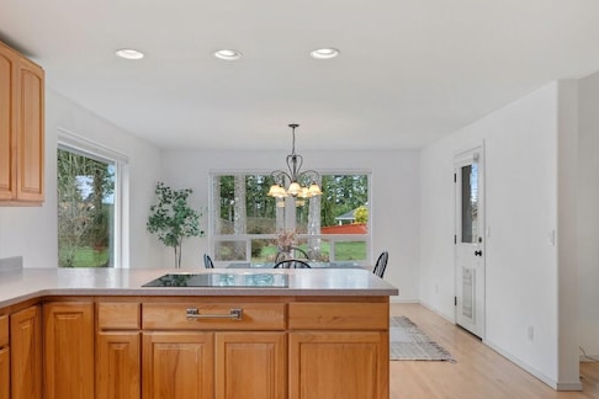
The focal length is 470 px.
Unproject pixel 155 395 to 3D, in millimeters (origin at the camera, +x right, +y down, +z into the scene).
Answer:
(-749, 1026, 2410)

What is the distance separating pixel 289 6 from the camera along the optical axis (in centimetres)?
235

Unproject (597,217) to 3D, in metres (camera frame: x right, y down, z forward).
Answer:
(2.68, 0.17, 4.30)

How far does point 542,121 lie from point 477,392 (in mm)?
2168

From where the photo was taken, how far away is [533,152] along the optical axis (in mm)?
3961

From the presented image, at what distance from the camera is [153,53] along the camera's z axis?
2.98 m

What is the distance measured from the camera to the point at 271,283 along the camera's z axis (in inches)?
100

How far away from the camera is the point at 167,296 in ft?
7.98

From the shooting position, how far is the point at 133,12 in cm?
241

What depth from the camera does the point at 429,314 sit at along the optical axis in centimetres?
633

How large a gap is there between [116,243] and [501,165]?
4.22 m

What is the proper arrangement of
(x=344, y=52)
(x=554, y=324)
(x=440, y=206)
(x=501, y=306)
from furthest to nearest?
(x=440, y=206) > (x=501, y=306) > (x=554, y=324) > (x=344, y=52)

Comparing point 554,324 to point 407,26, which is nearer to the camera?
point 407,26

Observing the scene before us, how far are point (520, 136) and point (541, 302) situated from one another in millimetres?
1439

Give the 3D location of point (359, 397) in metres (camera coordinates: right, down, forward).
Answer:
(0.31, 1.04, 2.44)

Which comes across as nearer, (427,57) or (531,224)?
(427,57)

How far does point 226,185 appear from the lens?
7190 millimetres

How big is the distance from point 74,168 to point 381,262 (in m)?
3.23

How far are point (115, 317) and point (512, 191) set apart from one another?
350 cm

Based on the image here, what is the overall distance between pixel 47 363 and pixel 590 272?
4.37 m

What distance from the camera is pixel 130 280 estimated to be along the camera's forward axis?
2724 mm

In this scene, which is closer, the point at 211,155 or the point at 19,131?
the point at 19,131

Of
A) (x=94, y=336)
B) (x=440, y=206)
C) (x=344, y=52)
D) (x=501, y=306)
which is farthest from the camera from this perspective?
(x=440, y=206)
